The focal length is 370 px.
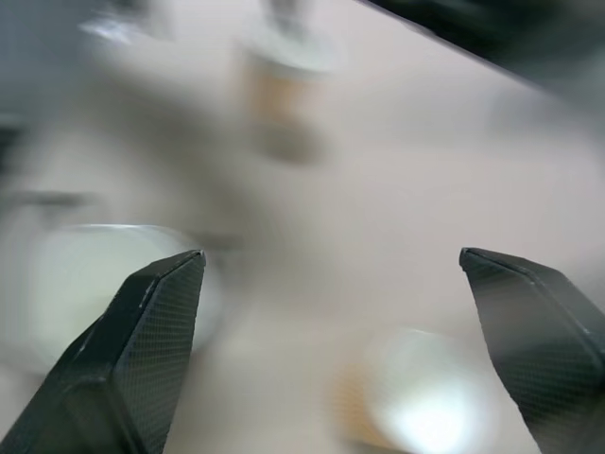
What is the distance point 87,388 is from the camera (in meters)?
0.06

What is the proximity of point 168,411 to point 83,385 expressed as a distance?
0.03 m

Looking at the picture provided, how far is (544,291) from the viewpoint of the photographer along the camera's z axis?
0.233ft

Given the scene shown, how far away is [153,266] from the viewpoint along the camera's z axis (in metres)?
0.09

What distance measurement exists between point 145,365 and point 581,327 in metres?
0.08

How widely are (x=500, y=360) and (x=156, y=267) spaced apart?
80 millimetres

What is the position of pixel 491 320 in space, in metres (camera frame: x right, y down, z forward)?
(0.046, 0.022, 0.088)

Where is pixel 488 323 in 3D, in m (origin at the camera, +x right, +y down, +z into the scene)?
(0.046, 0.023, 0.088)

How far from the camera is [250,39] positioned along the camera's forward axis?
12.75 inches

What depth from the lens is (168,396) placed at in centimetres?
7.5

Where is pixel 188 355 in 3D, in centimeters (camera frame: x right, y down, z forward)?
(-2.6, 3.1, 8.9)

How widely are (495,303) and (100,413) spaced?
8.2cm

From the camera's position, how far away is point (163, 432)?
0.07m

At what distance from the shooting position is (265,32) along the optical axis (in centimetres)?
33.6

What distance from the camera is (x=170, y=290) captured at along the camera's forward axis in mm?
78

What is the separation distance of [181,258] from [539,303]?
0.257 feet

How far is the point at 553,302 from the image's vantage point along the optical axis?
68 millimetres
